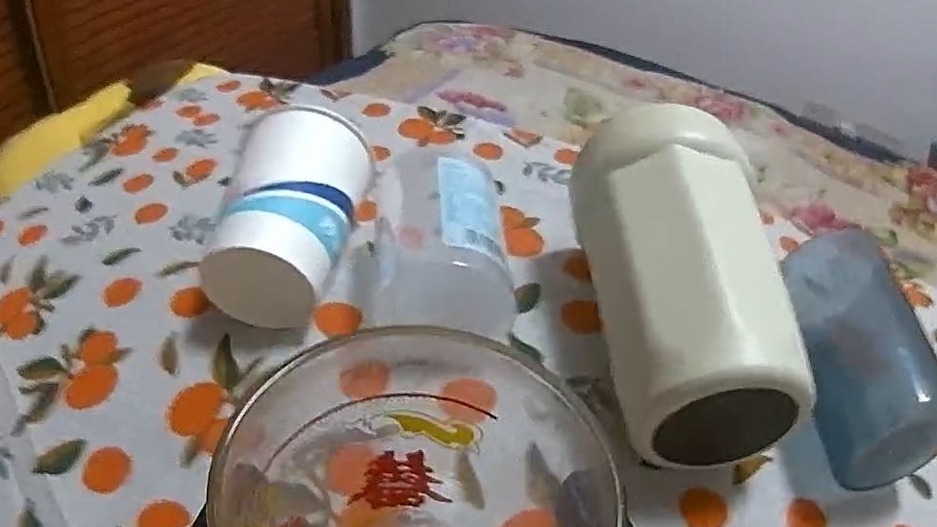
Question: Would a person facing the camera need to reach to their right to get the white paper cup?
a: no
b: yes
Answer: b

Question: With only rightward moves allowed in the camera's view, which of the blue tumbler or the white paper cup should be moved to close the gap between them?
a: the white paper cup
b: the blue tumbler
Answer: a

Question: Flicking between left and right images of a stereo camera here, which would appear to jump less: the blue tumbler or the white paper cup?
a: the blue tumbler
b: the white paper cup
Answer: b

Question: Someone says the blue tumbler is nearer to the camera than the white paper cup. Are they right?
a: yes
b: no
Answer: a

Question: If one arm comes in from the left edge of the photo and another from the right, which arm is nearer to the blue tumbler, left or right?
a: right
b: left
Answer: a

